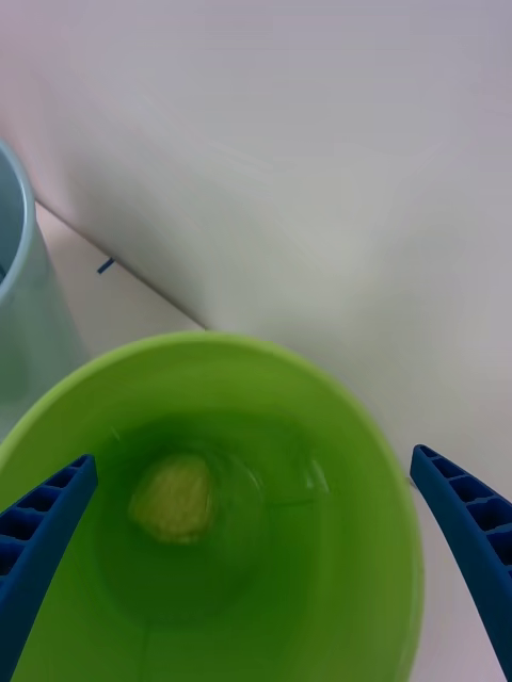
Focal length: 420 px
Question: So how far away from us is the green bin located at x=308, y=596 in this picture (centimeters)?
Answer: 22.6 centimeters from the camera.

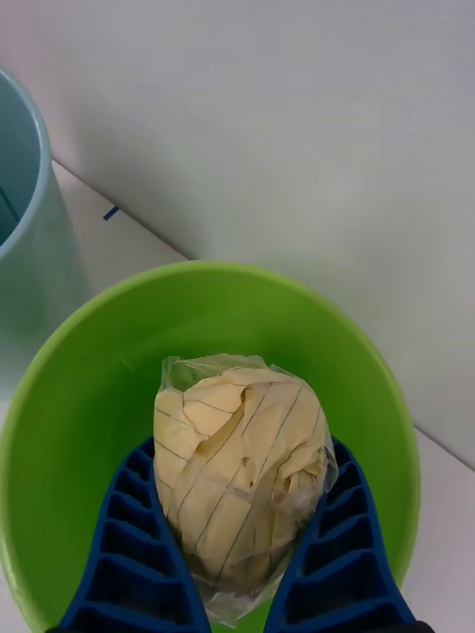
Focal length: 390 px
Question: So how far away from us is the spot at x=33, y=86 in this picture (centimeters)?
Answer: 34.7 centimeters from the camera.

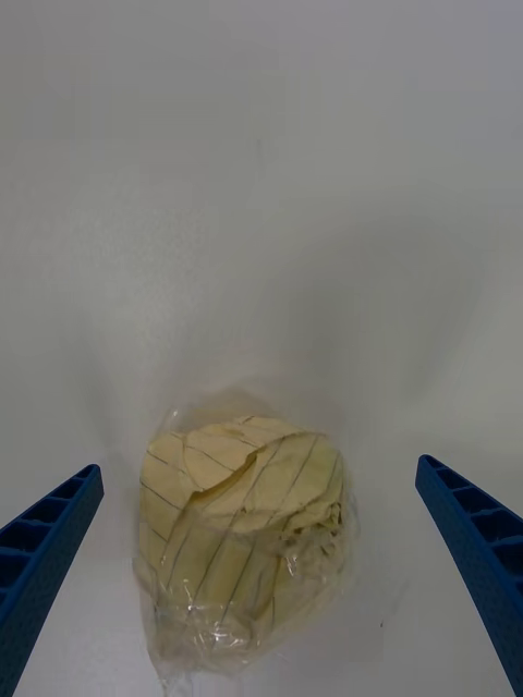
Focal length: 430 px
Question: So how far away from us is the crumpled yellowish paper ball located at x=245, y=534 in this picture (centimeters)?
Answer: 9.6 centimeters from the camera.

